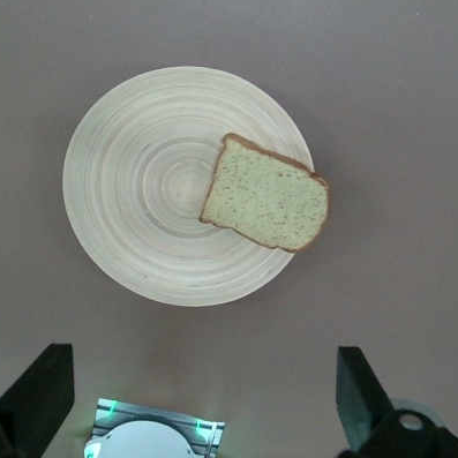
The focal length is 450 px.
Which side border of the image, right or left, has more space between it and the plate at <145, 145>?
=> Right.
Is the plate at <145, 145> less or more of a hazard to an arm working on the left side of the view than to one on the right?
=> More.
